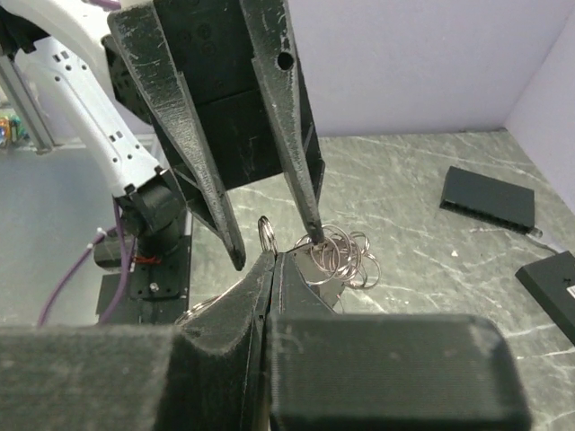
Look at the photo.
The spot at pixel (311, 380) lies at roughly 3.1 centimetres from the camera.
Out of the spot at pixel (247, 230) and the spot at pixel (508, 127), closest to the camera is the spot at pixel (247, 230).
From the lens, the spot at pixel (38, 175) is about 72.3 centimetres away.
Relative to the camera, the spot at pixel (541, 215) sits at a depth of 71.2 centimetres.
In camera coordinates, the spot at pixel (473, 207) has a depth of 69.0 centimetres.
